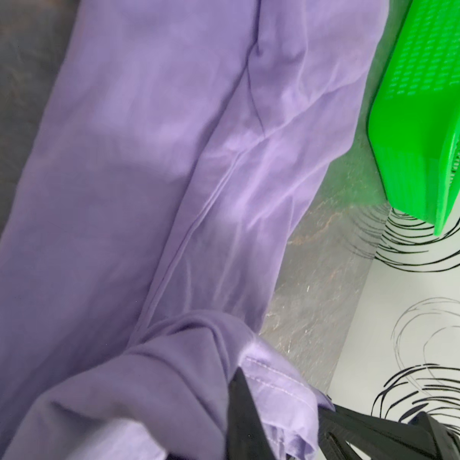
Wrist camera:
Q: To point the jaws dead-on at the purple fabric at pixel 201,114, how much should they move horizontally and vertically in the tool frame (meters)? No need to be exact. Use signs: + is right and down.
A: -0.01, -0.08
Q: Camera distance of the purple fabric at pixel 201,114 (meters)? No need to be exact.
A: 0.13
